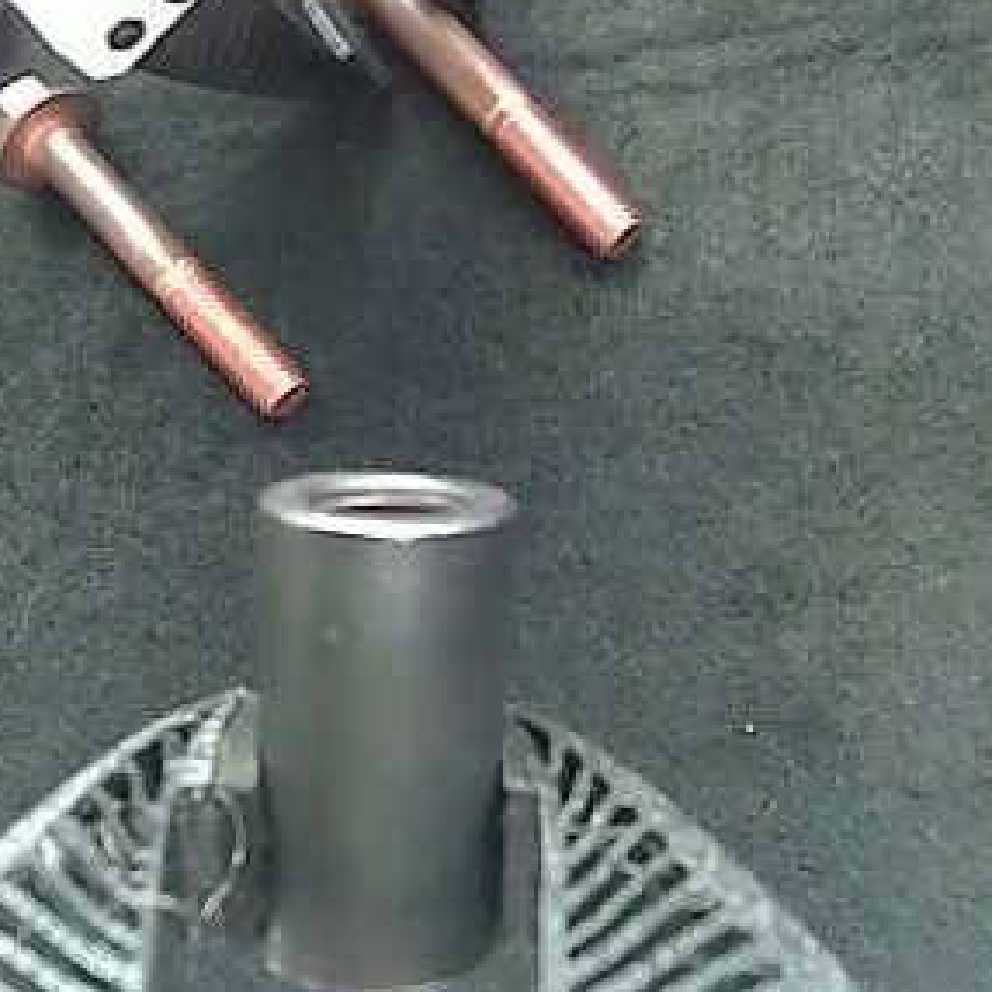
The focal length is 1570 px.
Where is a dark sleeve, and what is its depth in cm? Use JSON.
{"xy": [383, 723], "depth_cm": 11.5}
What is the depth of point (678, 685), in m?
0.233
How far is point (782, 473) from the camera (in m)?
0.237
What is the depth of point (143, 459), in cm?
26.9
